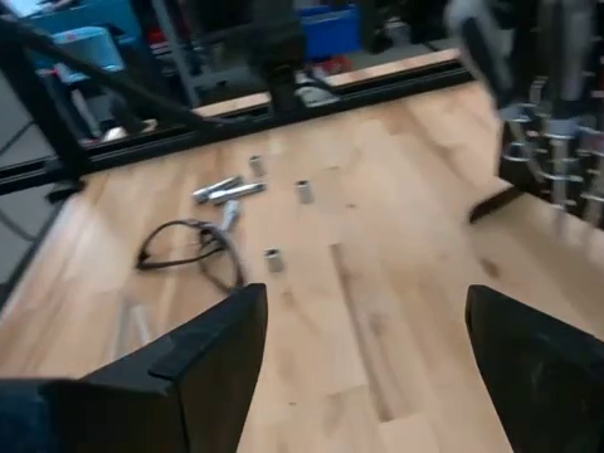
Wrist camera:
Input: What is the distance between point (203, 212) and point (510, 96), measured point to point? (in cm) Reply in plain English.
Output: distance from point (203, 212) to point (510, 96) is roughly 38.0 cm
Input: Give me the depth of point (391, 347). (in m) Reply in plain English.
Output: The distance from the camera to point (391, 347) is 0.319 m.
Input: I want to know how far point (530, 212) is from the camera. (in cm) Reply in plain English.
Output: Seen from the camera, point (530, 212) lies at a depth of 40.3 cm.
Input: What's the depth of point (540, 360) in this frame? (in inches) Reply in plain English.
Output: The estimated depth of point (540, 360) from the camera is 2.8 in.
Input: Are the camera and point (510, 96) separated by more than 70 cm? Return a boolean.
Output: False
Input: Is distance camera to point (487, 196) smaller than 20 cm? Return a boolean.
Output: False
